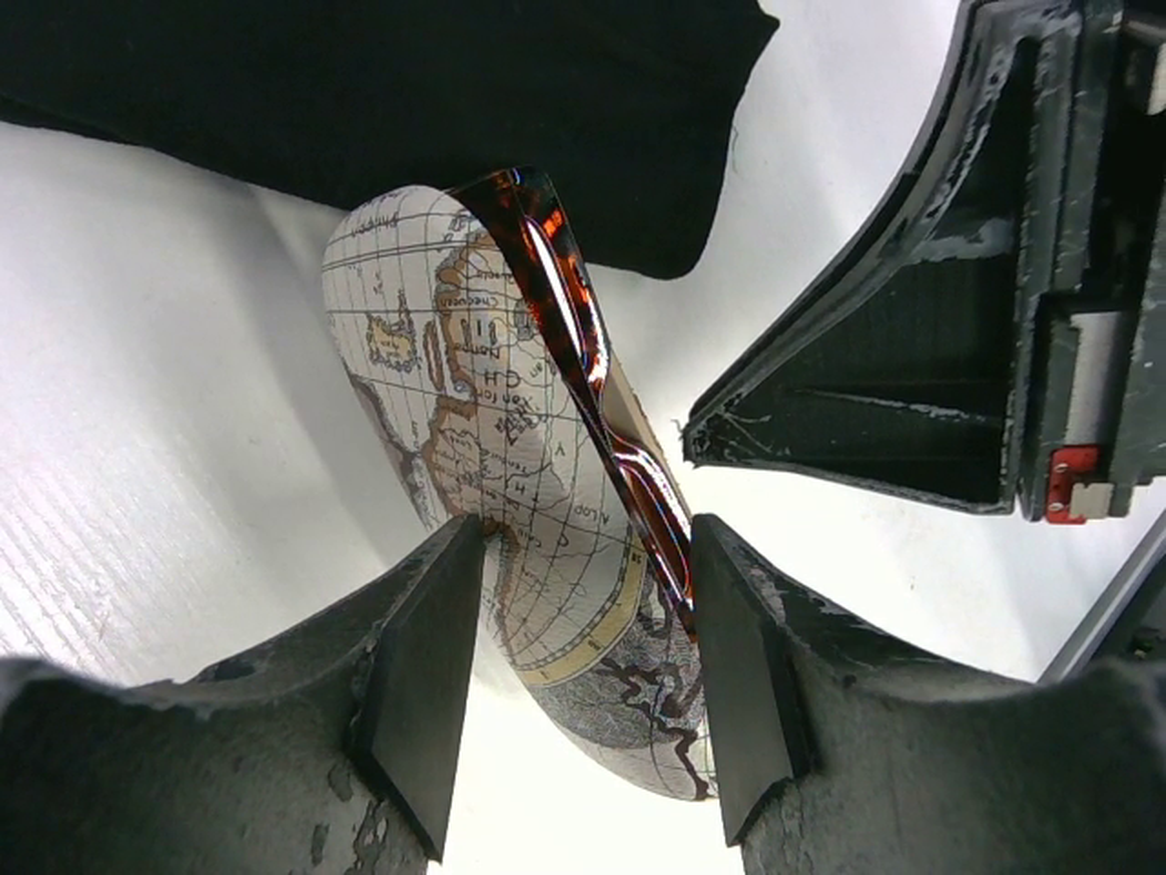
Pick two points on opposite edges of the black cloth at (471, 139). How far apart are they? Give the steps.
Actual size ~ 16.4 cm
Edges: (108, 139), (727, 139)
Size in the image = 727 - 108 = 619 px
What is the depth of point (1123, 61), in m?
0.105
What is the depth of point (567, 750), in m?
0.224
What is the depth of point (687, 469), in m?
0.244
